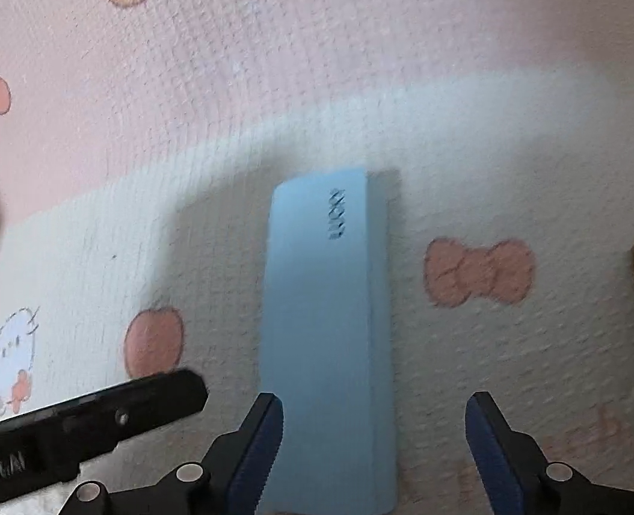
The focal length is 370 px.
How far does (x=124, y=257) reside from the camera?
0.23 metres

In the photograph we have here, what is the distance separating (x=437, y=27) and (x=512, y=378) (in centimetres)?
22.2

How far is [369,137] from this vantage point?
0.711ft

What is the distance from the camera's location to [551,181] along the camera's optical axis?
17.8 cm

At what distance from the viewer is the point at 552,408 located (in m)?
0.13

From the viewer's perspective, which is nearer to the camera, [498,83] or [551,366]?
[551,366]

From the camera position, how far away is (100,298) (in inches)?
8.71

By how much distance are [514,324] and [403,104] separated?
0.15 meters

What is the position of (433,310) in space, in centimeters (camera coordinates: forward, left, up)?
(16.8, -5.5, -2.5)

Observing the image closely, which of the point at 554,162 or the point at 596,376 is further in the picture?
the point at 554,162

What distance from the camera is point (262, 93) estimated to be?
245mm

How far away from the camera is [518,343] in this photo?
151 millimetres

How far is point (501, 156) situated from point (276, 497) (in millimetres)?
215

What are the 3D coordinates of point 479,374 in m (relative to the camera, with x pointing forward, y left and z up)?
(0.151, -0.073, -0.053)

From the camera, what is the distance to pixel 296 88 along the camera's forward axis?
0.24 meters

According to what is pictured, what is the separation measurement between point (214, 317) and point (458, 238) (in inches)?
5.32

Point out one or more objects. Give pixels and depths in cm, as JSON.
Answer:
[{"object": "printed bow", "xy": [481, 271], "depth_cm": 16.9}, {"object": "printed apple", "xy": [154, 337], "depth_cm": 19.9}]
